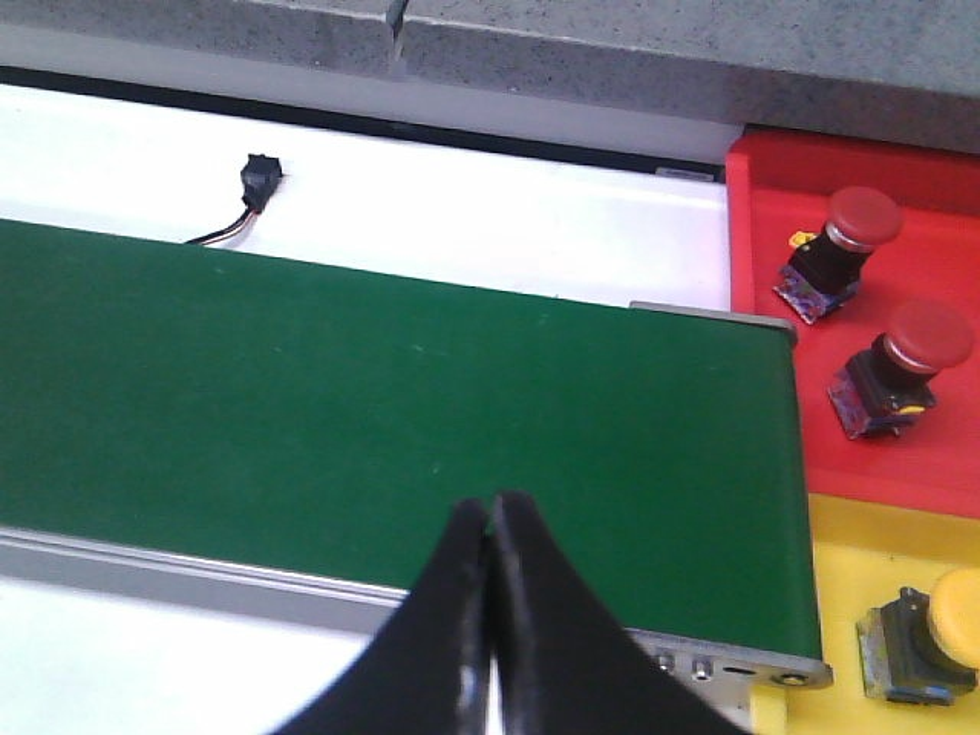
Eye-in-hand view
Question: To extend this photo's scene beyond the red button at x=865, y=215, continuing away from the gripper, should I add canvas on the right or left edge?
a: right
b: left
Answer: a

Question: Is there more horizontal room between the yellow tray at x=873, y=550 and the left edge of the photo than between it and the right edge?
a: no
b: yes
Answer: b

